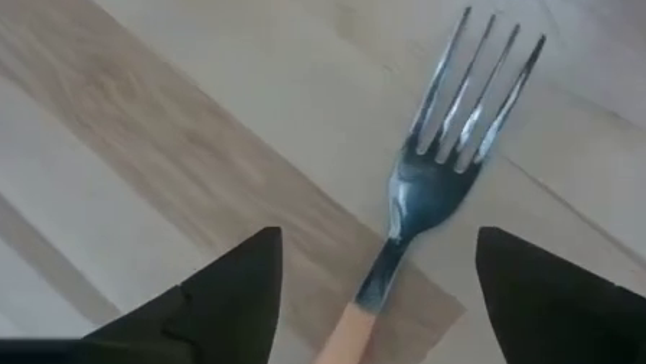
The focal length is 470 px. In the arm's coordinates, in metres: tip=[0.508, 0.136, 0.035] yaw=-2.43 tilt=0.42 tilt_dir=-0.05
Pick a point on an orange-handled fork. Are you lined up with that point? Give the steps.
Orange-handled fork: pixel (450, 116)
Going straight down, the gripper lands at: (408, 216)
Gap right in the image ≈ 0.013 m
Gap up in the image ≈ 0.030 m
Image right, in the arm's axes = (cos(yaw), sin(yaw)) = (cos(-2.43), sin(-2.43)) = (-0.757, -0.653)
Image up, in the arm's axes = (-sin(yaw), cos(yaw)) = (0.653, -0.757)
Move = gap right × image right + gap up × image up = 0.013 × (-0.757, -0.653) + 0.030 × (0.653, -0.757) = (0.010, -0.031) m
Goal = tip + move = (0.508, 0.136) + (0.010, -0.031) = (0.518, 0.105) m
Distance to move = √(0.010² + (-0.031)²) = 0.033 m
Lined up (within 0.02 m)? 0.033 ≥ 0.02, so no
